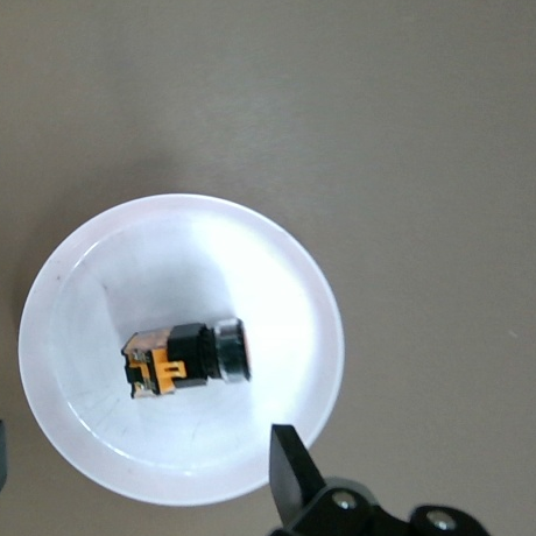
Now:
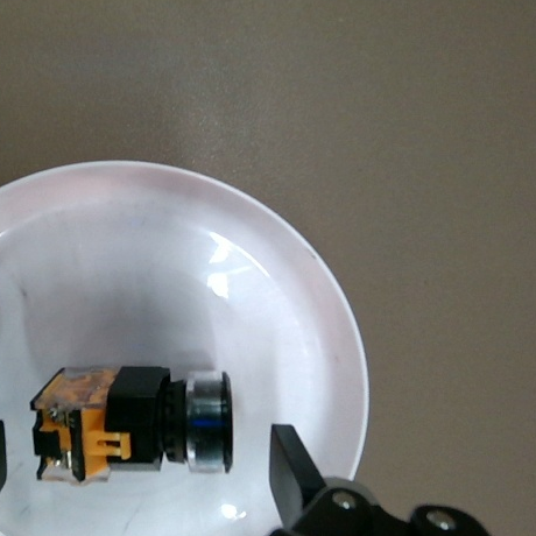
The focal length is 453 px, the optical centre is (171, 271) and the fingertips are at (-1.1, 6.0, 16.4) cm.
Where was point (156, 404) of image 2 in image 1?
[197, 343]
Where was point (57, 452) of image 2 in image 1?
[141, 380]
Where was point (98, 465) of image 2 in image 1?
[167, 384]
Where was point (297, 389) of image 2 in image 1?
[292, 325]
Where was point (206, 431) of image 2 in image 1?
[231, 355]
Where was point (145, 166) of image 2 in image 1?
[169, 196]
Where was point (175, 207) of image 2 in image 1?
[192, 218]
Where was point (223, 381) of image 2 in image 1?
[238, 324]
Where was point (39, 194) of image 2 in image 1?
[106, 223]
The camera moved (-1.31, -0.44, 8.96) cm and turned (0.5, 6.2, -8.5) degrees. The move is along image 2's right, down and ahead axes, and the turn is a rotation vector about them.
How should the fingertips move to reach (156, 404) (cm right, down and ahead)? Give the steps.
In image 1: (197, 343)
Lens distortion: small
Without the rotation = (197, 343) rotated by (-0.5, -6.2, 8.5) degrees = (137, 347)
Shift in y = 347 - 404 = -57 px
Pixels from centre = 347 - 271 = 76 px
Depth = (focal length · move down - pixels from centre · move ahead) / shift = (453 · (-0.44) - 76 · 8.96) / (-57) = (-199.32 - 680.96) / (-57) = -880.28 / (-57) = 15.4 cm
Right of the camera = (x - centre x) · depth / focal length = (156 - 171) · 15.4 / 453 = -0.5 cm
Down from the camera = (y - centre y) · depth / focal length = (404 - 271) · 15.4 / 453 = 4.5 cm
From the fingertips = (right, down, depth) - fingertips = (-0.5, 4.5, 15.4) - (-1.1, 6.0, 16.4) = (0.6, -1.5, -1.0) cm
Between the fingers? maybe
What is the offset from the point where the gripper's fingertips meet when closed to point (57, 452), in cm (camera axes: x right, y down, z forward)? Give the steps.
In image 1: (141, 380)
Lens distortion: small
Without the rotation = (141, 380) rotated by (-0.5, -6.2, 8.5) degrees = (75, 376)
Shift in y = 376 - 452 = -76 px
Pixels from centre = 376 - 271 = 105 px
Depth = (focal length · move down - pixels from centre · move ahead) / shift = (453 · (-0.44) - 105 · 8.96) / (-76) = (-199.32 - 940.8) / (-76) = -1140.12 / (-76) = 15.0 cm
Right of the camera = (x - centre x) · depth / focal length = (57 - 171) · 15.0 / 453 = -3.8 cm
Down from the camera = (y - centre y) · depth / focal length = (452 - 271) · 15.0 / 453 = 6.0 cm
From the fingertips = (right, down, depth) - fingertips = (-3.8, 6.0, 15.0) - (-1.1, 6.0, 16.4) = (-2.7, 0.0, -1.4) cm
Between the fingers? maybe
